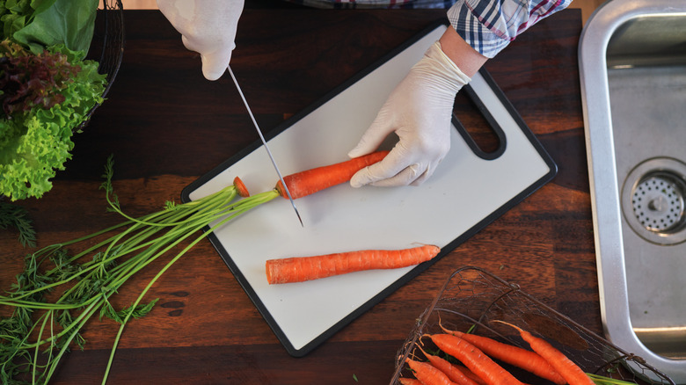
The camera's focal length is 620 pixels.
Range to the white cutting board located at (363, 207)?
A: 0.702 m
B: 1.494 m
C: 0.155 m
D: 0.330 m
A: 0.702 m
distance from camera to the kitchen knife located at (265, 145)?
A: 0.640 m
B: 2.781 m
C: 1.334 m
A: 0.640 m
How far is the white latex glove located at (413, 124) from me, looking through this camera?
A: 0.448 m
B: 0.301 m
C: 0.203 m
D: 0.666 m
D: 0.666 m
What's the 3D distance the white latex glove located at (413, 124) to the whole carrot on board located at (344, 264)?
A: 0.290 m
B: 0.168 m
B: 0.168 m
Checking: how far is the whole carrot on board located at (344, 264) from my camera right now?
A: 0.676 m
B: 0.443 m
A: 0.676 m
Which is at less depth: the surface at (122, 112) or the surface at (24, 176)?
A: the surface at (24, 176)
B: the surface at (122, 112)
A: the surface at (24, 176)
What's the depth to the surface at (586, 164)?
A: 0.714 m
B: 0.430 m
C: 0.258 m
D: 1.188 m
A: 0.714 m
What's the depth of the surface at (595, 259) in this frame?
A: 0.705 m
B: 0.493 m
A: 0.705 m
